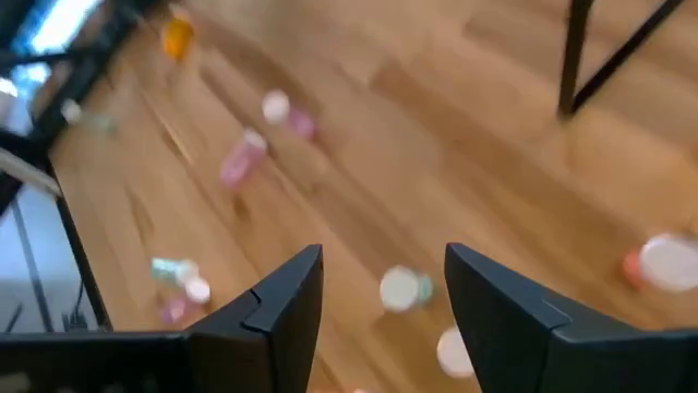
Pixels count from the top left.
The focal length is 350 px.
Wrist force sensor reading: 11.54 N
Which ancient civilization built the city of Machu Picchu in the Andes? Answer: Machu Picchu was built by the Inca civilization.
As seen in the photo, which lies farther from the camera: the surface at 474,57 or the surface at 639,66? Answer: The surface at 474,57.
which one closer to camera, the surface at 518,93 or the surface at 601,280? Answer: The surface at 601,280.
Going by depth from the camera, is the spot at 402,288 the nearer one relative to the surface at 27,176? Write 1 for yes and 0 for no. Answer: 1
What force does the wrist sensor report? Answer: 11.54 N
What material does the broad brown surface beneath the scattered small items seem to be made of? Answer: Wood
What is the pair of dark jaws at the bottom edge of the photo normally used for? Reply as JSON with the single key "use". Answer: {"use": "gripping and picking up objects"}
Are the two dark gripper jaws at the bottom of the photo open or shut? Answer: The gripper jaws are open, with a gap between them.
